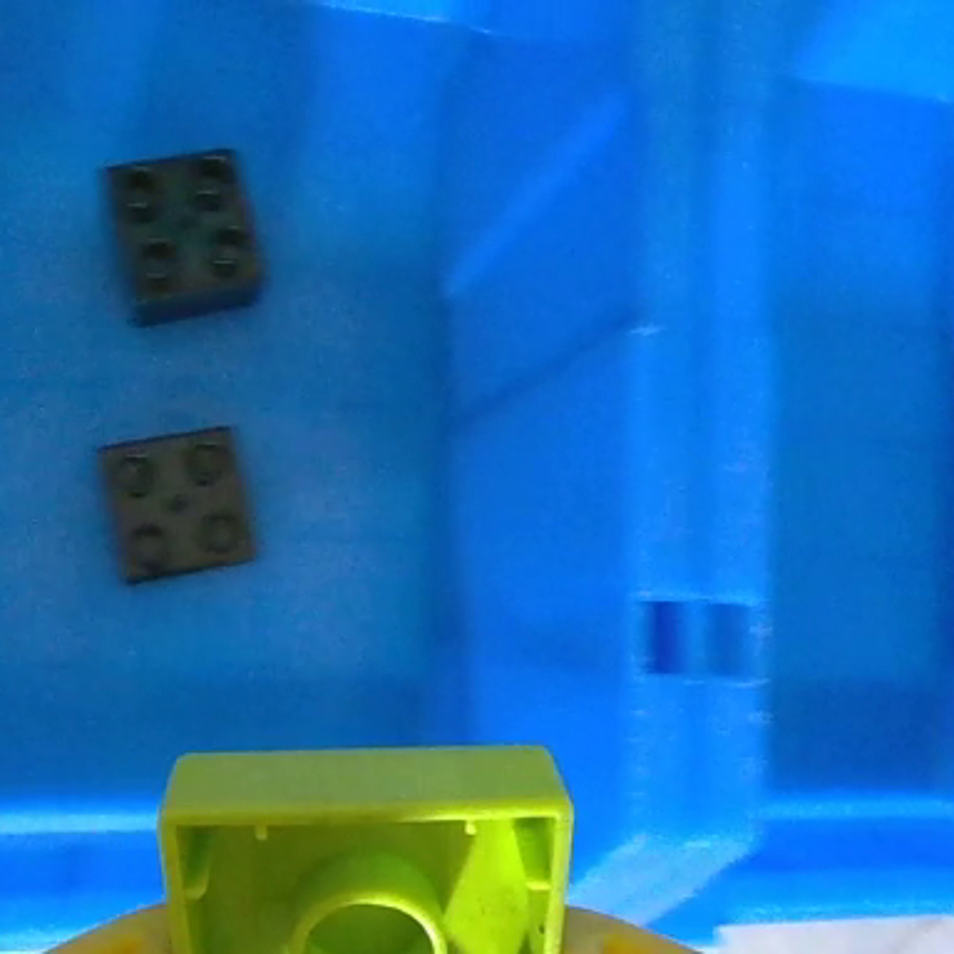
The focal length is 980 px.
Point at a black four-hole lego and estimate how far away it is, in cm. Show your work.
Location: (180, 209)
Opposite edges: (169, 157), (203, 315)
Size in the image = sqrt((203 - 169)**2 + (315 - 157)**2) = 162 px
Actual size ~ 3.5 cm
Distance = focal length * actual size / size in the image = 980 * 3.5 / 162 = 21.2 cm
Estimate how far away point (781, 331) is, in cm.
27.1
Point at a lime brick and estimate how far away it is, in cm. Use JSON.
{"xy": [366, 895], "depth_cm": 7.5}
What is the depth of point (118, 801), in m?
0.23
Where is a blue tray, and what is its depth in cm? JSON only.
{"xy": [691, 386], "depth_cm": 14.5}
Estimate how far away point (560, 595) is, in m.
0.17
